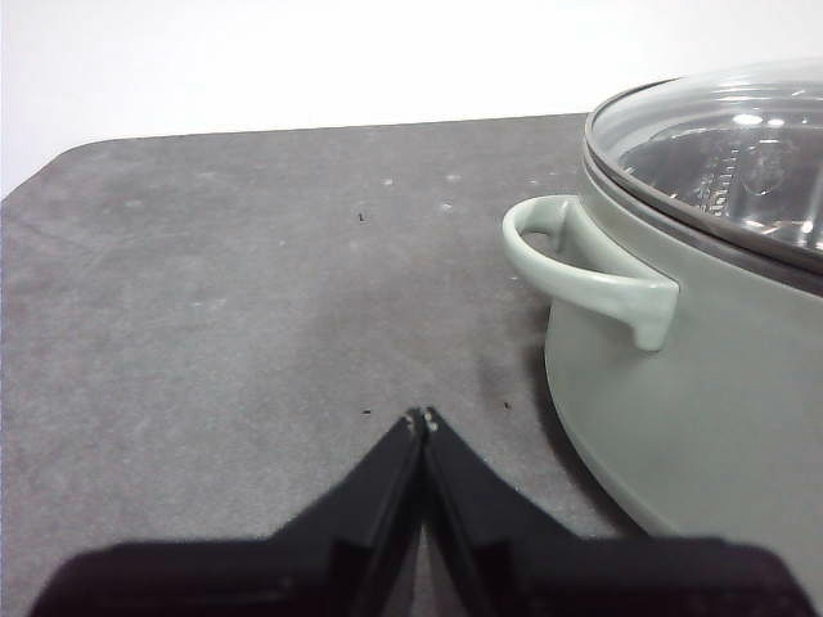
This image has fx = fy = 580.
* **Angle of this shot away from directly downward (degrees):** 57
